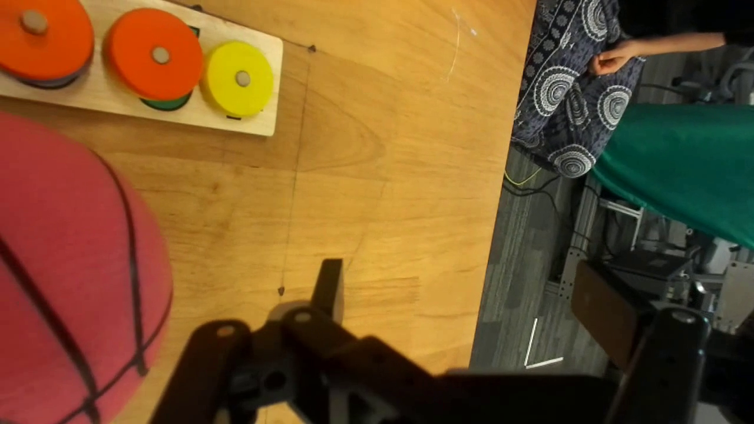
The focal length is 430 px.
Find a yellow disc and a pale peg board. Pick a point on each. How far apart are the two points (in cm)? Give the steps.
Yellow disc: at (237, 81), depth ≈ 21.3 cm
Pale peg board: at (98, 92), depth ≈ 18.5 cm
Offset across the image ≈ 5.2 cm
Depth offset = 21.3 − 18.5 = 2.8 cm
Distance = √(offset across the image² + depth offset²) = √(5.2² + 2.8²) = 5.9 cm
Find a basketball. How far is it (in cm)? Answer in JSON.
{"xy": [85, 264], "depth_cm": 11.6}
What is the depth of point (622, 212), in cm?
284.4
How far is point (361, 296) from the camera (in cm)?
32.5
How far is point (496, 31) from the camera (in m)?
0.365
